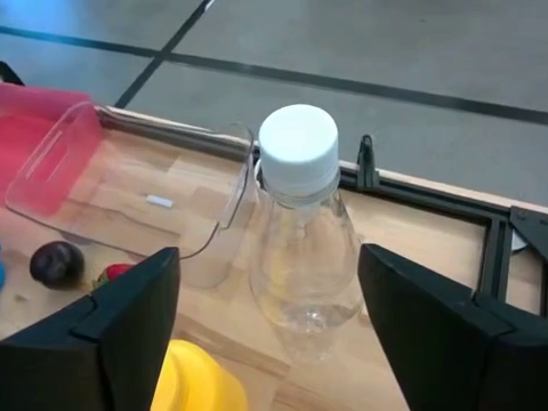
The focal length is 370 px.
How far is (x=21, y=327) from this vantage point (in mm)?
411

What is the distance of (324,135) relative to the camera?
0.454 feet

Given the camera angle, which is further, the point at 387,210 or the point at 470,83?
the point at 470,83

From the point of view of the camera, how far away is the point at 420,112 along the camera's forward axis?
167.5cm

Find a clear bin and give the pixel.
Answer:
(136, 188)

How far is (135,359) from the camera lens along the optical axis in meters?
0.07

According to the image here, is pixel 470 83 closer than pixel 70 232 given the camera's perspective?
No

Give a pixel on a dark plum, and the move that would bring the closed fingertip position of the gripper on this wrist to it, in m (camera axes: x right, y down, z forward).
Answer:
(56,263), offset (-0.246, 0.047, 0.288)

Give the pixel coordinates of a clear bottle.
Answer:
[300, 230]

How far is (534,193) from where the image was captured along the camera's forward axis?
141.1 centimetres

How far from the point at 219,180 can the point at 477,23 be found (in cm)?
203.3

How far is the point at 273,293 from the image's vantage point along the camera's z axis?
233mm

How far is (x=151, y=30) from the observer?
2.29 m

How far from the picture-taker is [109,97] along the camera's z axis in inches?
78.03

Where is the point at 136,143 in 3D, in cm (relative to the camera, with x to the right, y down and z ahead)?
(-21.0, -9.5, 55.0)

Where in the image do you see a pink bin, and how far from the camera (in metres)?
(6, 142), 0.582 metres

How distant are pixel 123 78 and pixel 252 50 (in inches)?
29.67

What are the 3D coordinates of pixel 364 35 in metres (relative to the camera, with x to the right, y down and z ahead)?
(0.477, -0.900, 2.003)

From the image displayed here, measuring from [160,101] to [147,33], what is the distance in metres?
0.68

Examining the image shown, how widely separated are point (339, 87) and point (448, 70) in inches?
19.82

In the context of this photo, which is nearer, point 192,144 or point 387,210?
point 387,210
